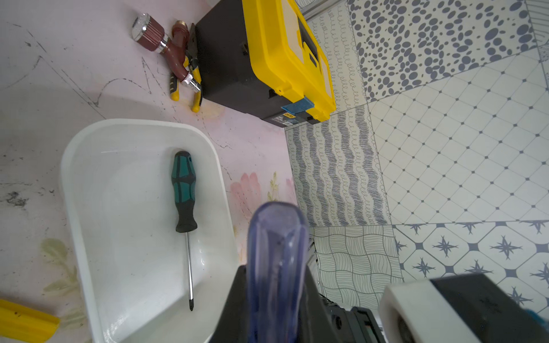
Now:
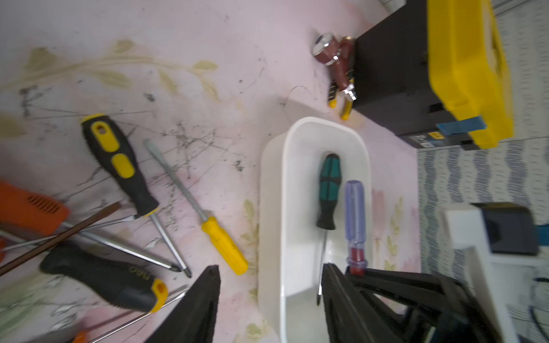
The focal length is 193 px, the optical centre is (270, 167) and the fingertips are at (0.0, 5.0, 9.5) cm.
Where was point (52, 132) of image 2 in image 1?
out of view
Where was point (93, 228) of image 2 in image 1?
out of view
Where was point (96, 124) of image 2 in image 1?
out of view
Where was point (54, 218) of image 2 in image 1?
out of view
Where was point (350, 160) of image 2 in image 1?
[200, 154]
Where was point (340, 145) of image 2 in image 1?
[185, 141]
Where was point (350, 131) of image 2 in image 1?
[185, 126]
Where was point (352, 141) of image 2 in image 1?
[194, 136]
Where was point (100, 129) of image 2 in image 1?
out of view
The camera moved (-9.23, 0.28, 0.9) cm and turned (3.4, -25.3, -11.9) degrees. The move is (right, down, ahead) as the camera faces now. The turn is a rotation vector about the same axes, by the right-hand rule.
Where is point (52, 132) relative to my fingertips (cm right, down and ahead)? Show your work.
Same point in image 1: out of view, so can't triangulate
Estimated depth ≈ 14.8 cm
Right of the camera ≈ -16.8 cm
Down from the camera ≈ -2.5 cm
Offset = (right, down, depth) − fingertips = (-16.8, -2.5, 14.8) − (0.0, 5.0, 9.5) = (-16.8, -7.5, 5.3) cm
Between the fingers? no
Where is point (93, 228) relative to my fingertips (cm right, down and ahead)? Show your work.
Same point in image 1: out of view, so can't triangulate
Estimated depth ≈ 14.7 cm
Right of the camera ≈ -13.6 cm
Down from the camera ≈ 4.4 cm
Offset = (right, down, depth) − fingertips = (-13.6, 4.4, 14.7) − (0.0, 5.0, 9.5) = (-13.6, -0.6, 5.2) cm
Between the fingers? no
